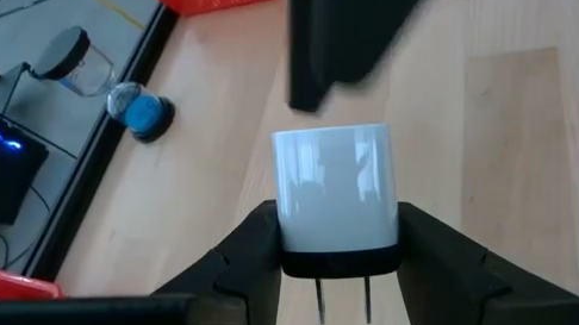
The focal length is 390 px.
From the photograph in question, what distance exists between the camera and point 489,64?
0.730 feet

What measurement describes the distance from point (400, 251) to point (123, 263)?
9.93 inches

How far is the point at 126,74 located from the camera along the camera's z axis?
38.6 cm

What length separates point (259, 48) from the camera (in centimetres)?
33.2

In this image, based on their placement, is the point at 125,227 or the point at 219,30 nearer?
the point at 125,227

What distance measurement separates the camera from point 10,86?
2.53 m

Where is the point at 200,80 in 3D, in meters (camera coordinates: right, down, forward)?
(-0.081, -0.075, 0.351)

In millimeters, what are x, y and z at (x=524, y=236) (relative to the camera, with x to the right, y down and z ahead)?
(108, 34, 175)

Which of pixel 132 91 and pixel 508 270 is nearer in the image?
pixel 508 270

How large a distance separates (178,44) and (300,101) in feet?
1.02

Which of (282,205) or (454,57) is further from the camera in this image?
(454,57)

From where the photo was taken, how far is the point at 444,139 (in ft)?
0.70

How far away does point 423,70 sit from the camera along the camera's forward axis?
0.24 m

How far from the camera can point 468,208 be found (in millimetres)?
192

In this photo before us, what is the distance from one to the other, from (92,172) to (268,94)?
17.6cm

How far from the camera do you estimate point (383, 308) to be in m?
0.19

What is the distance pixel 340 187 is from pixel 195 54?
327mm
